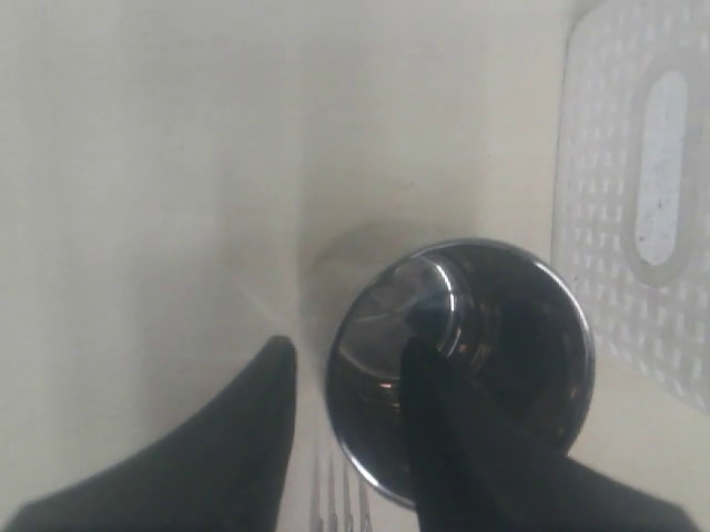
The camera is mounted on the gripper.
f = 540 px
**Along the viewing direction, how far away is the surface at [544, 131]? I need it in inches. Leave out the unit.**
9.3

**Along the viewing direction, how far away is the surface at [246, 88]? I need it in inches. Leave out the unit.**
8.2

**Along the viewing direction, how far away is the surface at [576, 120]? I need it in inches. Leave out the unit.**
8.3

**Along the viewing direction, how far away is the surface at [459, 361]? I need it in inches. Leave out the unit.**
7.3

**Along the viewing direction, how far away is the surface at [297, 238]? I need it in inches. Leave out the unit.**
8.5

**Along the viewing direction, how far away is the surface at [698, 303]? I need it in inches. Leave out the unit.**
5.7

